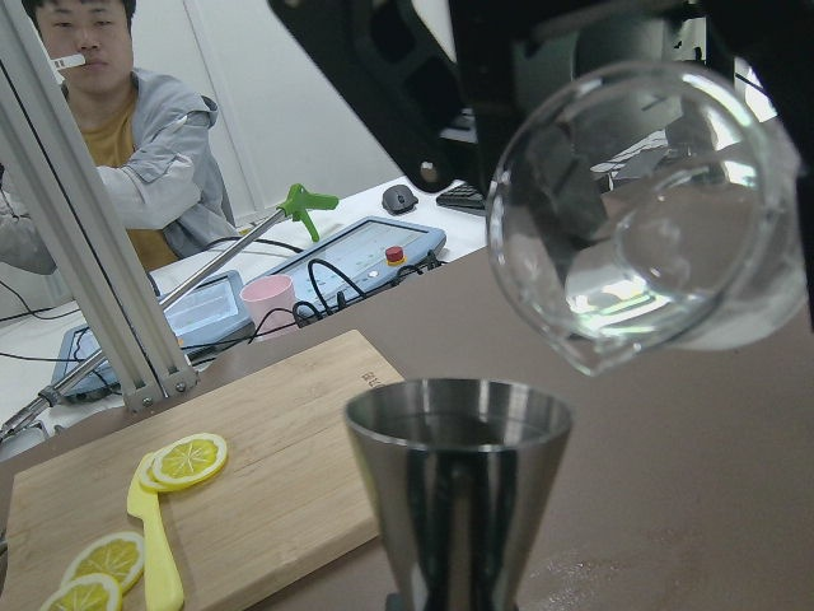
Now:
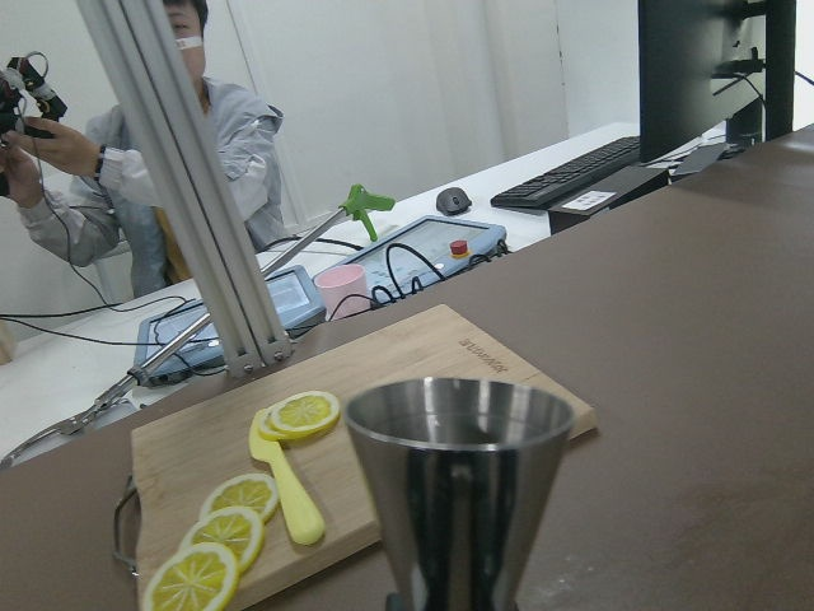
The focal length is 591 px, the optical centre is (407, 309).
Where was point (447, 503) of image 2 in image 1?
on the gripper
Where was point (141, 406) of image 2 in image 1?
[55, 429]
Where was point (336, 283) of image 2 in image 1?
[262, 295]
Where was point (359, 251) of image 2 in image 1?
[296, 255]
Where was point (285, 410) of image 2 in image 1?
[170, 456]
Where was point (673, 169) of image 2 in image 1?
[615, 172]
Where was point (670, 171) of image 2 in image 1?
[613, 174]
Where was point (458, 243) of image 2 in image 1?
[393, 250]
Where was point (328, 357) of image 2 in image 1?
[229, 390]
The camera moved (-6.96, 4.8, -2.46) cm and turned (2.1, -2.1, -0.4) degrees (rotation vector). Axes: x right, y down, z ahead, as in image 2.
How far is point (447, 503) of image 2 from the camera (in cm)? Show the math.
In image 1: it moves with the camera, so can't triangulate
Depth by eye ≈ 10.5 cm
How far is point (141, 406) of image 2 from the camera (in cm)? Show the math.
In image 1: (55, 429)
Lens distortion: small
Corrected for the turn = (55, 429) rotated by (-2.1, 2.1, 0.4) degrees = (80, 447)
Disparity in x = 80 - 141 = -61 px
Pixels from centre = 80 - 407 = -327 px
Depth = (focal length · move right - pixels from centre · move ahead) / disparity = (591 · (-6.96) - (-327) · (-2.46)) / (-61) = (-4113.36 - 804.42) / (-61) = -4917.78 / (-61) = 80.6 cm
